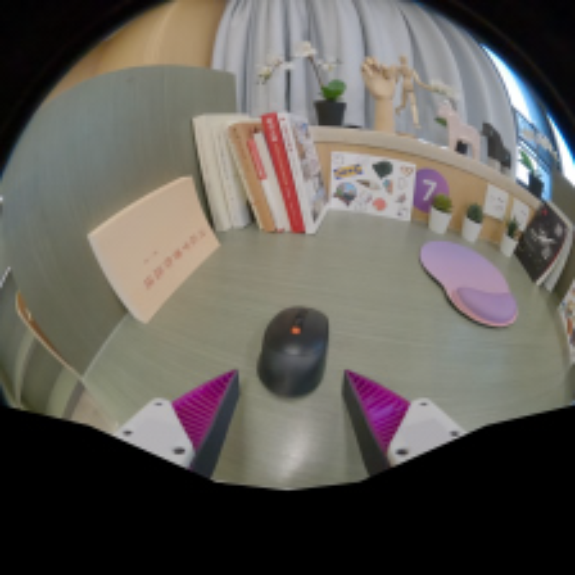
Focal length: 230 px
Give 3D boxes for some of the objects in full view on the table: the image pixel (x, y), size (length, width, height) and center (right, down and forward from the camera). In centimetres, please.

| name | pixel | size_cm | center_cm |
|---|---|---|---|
| black computer mouse | [293, 352] | [9.4, 6.0, 3.9] | [0.8, 6.1, 21.6] |

